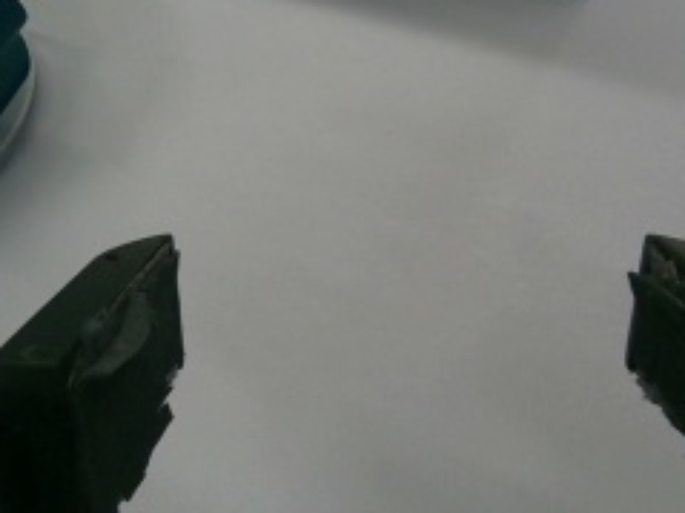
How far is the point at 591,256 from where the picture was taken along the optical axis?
0.626 ft

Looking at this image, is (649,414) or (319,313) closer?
(649,414)

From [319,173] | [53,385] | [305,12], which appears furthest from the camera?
[305,12]

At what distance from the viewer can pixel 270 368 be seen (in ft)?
0.612

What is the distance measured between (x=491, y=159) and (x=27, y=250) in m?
0.165

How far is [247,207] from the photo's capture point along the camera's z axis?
21.7 centimetres

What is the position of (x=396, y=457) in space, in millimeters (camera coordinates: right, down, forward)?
(15, 54, 170)

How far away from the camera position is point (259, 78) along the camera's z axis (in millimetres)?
247

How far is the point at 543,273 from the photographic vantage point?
190 mm

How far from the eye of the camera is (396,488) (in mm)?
166

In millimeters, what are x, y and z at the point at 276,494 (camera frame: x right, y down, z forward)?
(-18, 64, 169)

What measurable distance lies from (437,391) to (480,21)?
0.153m

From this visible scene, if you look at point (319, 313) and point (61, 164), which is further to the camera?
point (61, 164)

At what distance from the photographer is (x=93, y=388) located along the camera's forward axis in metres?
0.070

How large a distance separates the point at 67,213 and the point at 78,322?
0.556 ft

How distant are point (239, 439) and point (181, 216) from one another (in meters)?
0.082

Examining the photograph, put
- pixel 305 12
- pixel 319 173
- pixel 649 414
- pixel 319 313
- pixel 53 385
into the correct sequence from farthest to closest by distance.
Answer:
1. pixel 305 12
2. pixel 319 173
3. pixel 319 313
4. pixel 649 414
5. pixel 53 385

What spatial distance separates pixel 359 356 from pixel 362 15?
0.488 ft

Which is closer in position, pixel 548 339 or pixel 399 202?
pixel 548 339

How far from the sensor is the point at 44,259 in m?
0.217

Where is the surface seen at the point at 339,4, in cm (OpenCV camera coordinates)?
(-0.1, -10.8, 26.2)

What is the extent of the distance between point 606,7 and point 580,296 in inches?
5.05

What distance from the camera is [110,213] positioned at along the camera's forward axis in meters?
0.223
